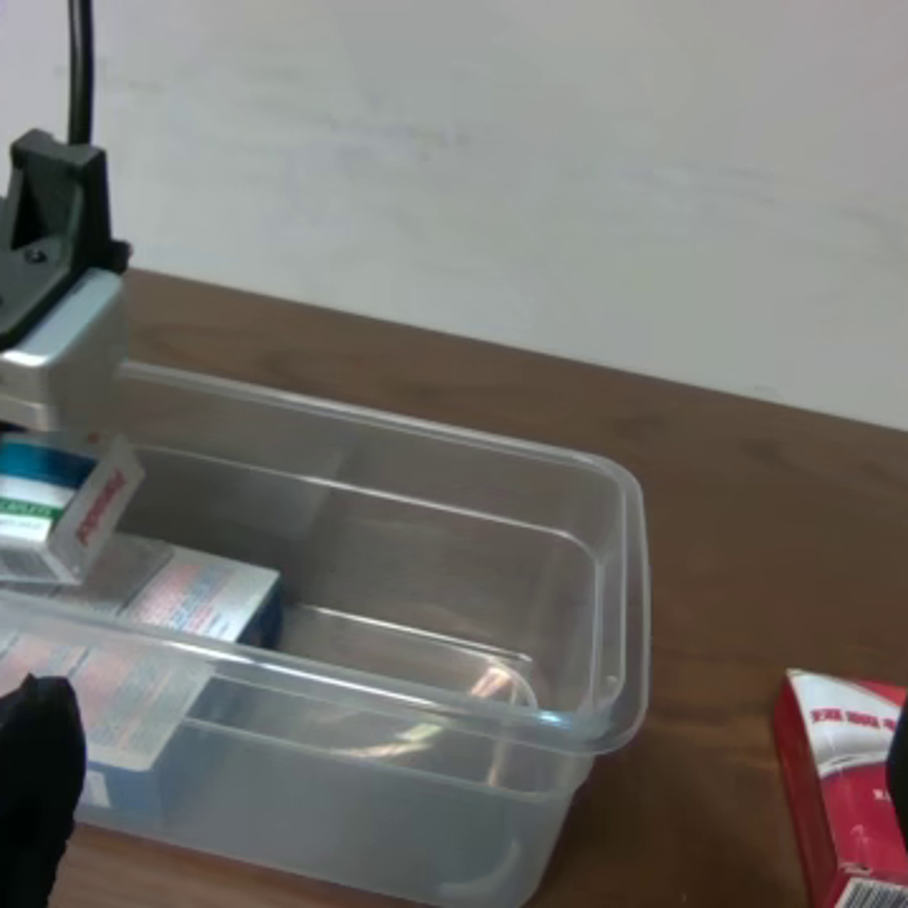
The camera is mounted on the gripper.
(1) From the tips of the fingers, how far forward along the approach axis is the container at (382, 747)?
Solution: 0.091 metres.
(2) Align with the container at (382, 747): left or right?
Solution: Left.
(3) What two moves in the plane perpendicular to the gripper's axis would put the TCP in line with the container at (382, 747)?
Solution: Left: 0.027 metres, then down: 0.089 metres.
